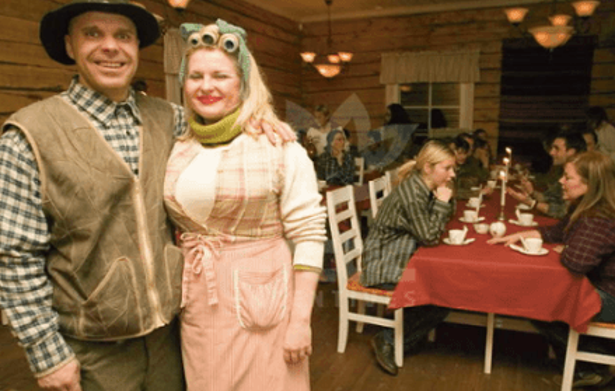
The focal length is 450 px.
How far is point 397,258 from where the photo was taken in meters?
2.35

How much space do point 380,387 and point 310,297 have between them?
4.63 feet

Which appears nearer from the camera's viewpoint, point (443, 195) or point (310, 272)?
point (310, 272)

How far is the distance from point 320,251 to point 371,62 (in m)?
6.17

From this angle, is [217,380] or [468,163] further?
[468,163]

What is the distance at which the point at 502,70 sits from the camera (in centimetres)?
602

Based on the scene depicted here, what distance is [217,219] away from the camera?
114cm

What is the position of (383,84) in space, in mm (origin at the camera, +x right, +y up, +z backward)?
(1192, 1730, -6824)

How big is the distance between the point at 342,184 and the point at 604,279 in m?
2.44

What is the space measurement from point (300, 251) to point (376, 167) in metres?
5.11

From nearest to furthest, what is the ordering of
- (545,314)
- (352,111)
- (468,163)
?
(545,314), (468,163), (352,111)

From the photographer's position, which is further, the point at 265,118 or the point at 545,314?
the point at 545,314

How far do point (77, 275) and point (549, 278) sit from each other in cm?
185

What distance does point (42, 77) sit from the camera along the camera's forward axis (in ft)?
12.0

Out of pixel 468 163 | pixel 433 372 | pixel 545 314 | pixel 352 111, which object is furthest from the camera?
pixel 352 111

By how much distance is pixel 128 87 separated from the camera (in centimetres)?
115

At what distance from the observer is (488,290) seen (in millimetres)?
2041

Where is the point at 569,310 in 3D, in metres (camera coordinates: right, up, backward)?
(1.19, -0.52, -1.95)

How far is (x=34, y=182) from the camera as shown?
3.21 ft

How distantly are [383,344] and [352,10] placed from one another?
212 inches

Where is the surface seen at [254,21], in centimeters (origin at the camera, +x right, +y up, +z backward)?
(-71, 237, -608)

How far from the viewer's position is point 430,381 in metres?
2.34

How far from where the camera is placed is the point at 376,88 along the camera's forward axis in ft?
22.7
